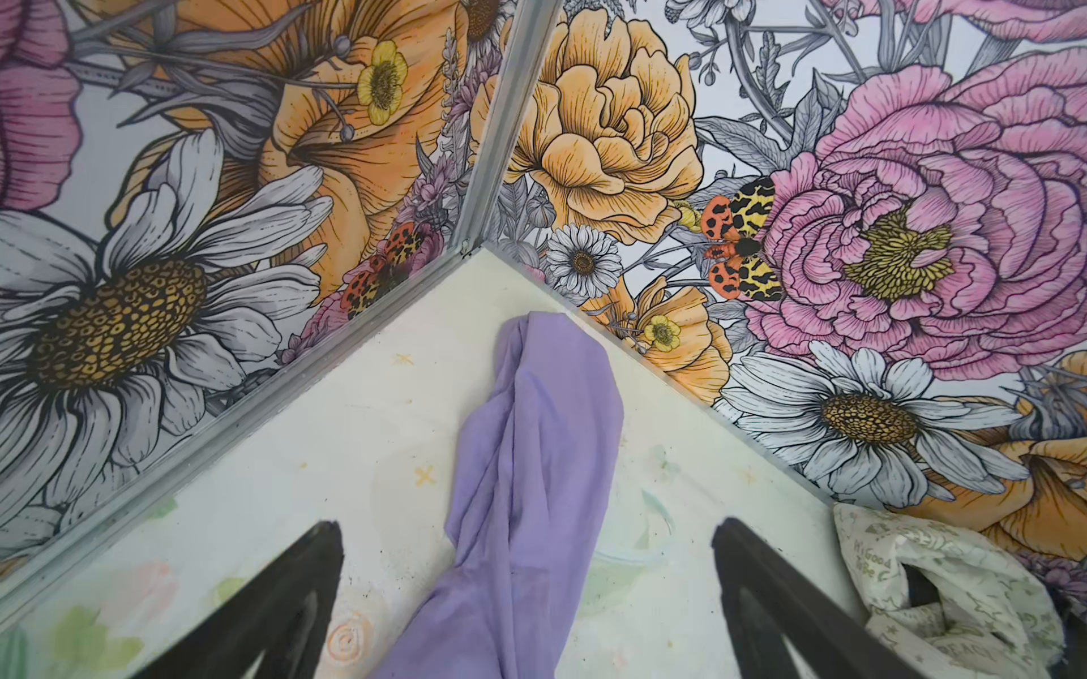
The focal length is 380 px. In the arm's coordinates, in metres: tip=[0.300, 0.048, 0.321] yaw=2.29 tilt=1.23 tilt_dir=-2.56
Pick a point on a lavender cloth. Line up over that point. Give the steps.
Lavender cloth: at (538, 451)
Going straight down, the gripper lands at: (389, 651)
Gap right in the picture ≈ 0.112 m
Gap up in the picture ≈ 0.155 m
Picture right, in the arm's axes = (cos(yaw), sin(yaw)) = (cos(2.29), sin(2.29)) = (-0.659, 0.752)
Picture up, in the arm's axes = (-sin(yaw), cos(yaw)) = (-0.752, -0.659)
Move = gap right · picture right + gap up · picture up = 0.112 · (-0.659, 0.752) + 0.155 · (-0.752, -0.659) = (-0.190, -0.018) m
Target = tip + move = (0.300, 0.048) + (-0.190, -0.018) = (0.110, 0.030) m
Length of the move = √((-0.190)² + (-0.018)²) = 0.191 m
Lined up before moving (within 0.02 m)? 0.191 ≥ 0.02, so no
